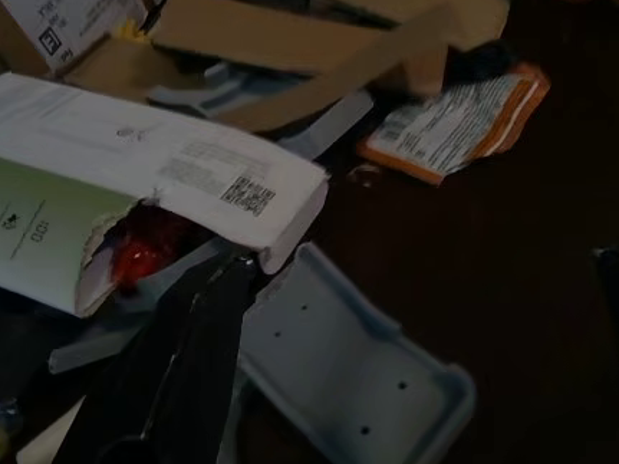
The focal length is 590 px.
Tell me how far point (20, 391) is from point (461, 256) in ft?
0.54

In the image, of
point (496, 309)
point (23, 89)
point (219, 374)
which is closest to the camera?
point (219, 374)

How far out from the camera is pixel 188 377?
7.8 cm

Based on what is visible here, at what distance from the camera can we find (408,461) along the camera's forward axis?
18.9 centimetres

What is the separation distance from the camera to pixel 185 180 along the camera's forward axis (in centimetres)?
22.4

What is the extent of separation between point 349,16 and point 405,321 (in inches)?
6.82

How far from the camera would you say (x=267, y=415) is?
0.696 ft

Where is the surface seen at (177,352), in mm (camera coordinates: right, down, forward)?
(-16, 15, 77)

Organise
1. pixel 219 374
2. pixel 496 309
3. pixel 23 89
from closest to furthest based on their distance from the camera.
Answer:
1. pixel 219 374
2. pixel 496 309
3. pixel 23 89

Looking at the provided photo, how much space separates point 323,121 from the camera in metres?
0.25

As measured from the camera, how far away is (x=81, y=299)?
0.683 ft

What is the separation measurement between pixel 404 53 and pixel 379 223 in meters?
0.07

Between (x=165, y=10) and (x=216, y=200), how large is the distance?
0.14m

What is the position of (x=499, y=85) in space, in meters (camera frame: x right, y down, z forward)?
(0.097, -0.075, 0.286)

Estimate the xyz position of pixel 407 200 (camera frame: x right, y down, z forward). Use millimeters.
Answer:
(44, -14, 258)

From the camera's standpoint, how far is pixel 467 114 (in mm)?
279

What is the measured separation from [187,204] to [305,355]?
0.07m

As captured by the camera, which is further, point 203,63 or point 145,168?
point 203,63

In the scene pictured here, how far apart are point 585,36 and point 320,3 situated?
0.480 ft

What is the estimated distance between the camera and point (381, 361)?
0.21 metres

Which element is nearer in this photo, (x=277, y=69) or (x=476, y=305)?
(x=476, y=305)

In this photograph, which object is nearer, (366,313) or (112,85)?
(366,313)

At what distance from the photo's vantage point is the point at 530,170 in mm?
250
